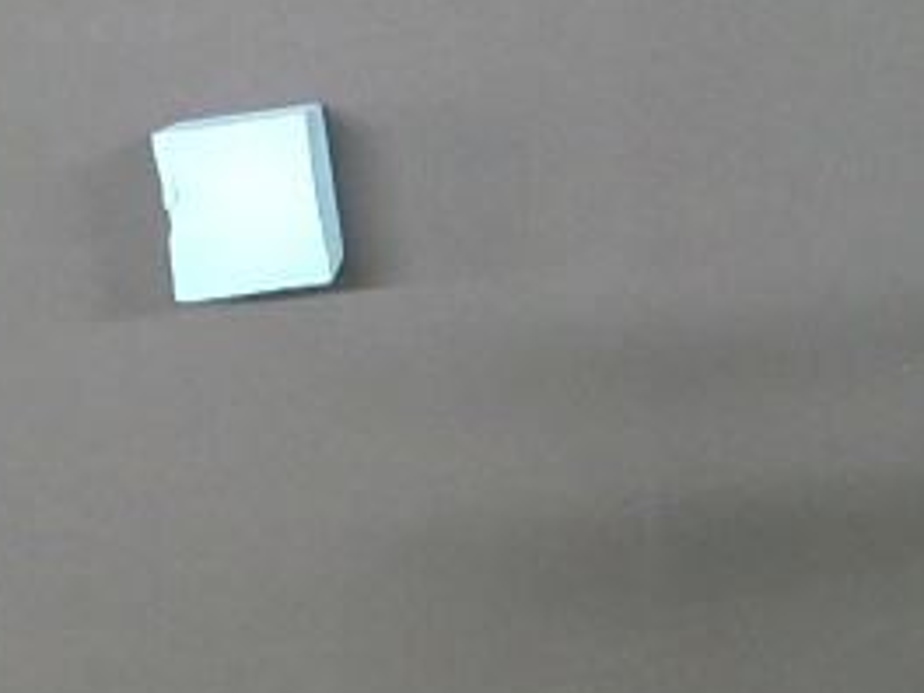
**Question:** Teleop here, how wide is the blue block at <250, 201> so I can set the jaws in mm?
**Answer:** about 65 mm

